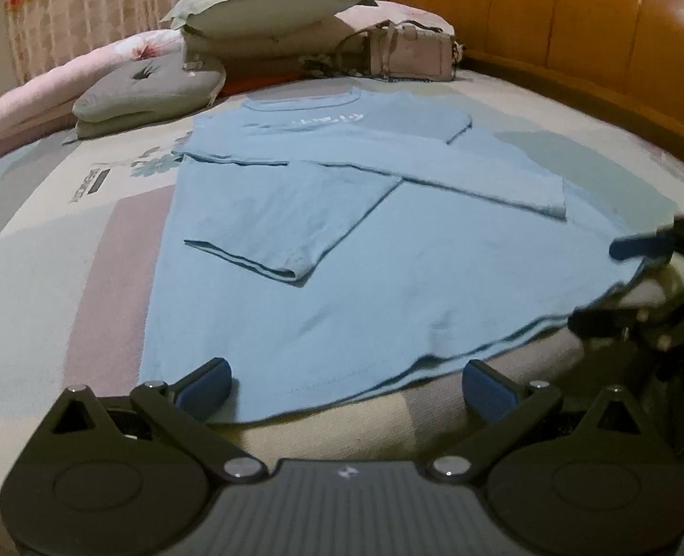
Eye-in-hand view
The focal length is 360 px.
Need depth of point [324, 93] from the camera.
595 mm

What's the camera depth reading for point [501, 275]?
206 mm

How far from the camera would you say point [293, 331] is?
179 mm

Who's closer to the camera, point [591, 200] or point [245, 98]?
point [591, 200]

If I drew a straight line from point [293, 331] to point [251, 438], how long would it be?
60 mm

